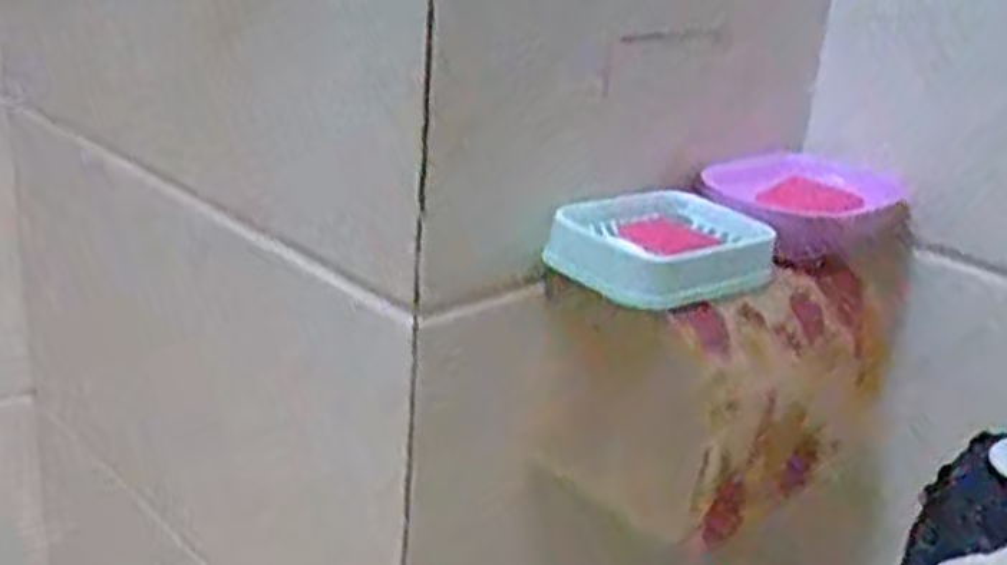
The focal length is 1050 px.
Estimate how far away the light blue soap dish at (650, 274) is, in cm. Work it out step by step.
Opposite edges: (541, 252), (774, 252)
Actual size ≈ 13.4 cm
Size in pixels = 774 − 541 = 233 px
Distance from the camera = focal length × actual size / size in pixels = 1050 × 13.4 / 233 = 60.4 cm
